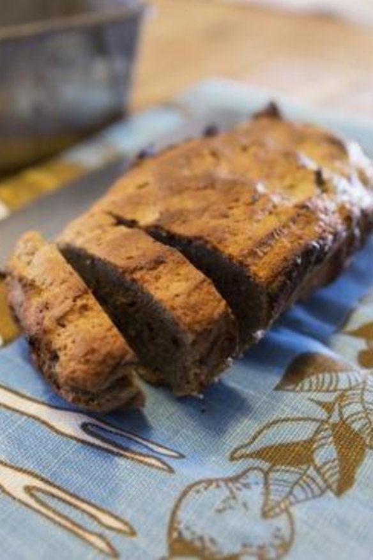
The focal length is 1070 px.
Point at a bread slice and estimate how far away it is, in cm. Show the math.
Pixel: (154, 302)
Endpoints: (78, 218), (219, 372)
Apparent size = √((219 - 78)² + (372 - 218)²) = 209 px
True size ≈ 10.5 cm
Depth = focal length · true size / apparent size = 1070 · 10.5 / 209 = 53.8 cm
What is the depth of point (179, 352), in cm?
53.7
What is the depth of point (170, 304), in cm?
52.5
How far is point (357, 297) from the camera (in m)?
0.64
